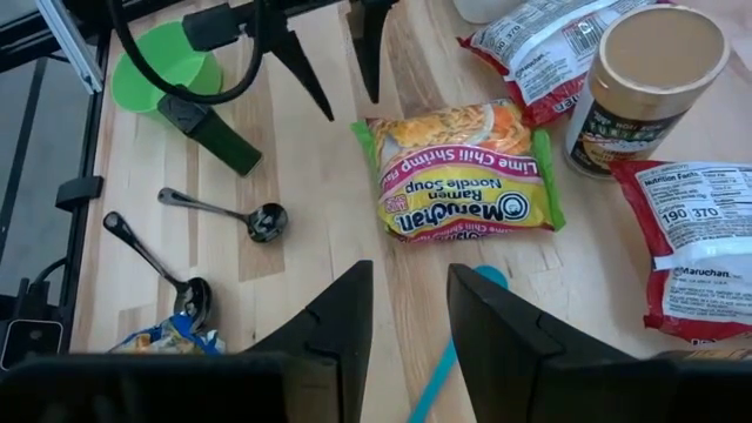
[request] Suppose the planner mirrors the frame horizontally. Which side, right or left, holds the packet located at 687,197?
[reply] left
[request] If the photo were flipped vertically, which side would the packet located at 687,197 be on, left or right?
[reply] right
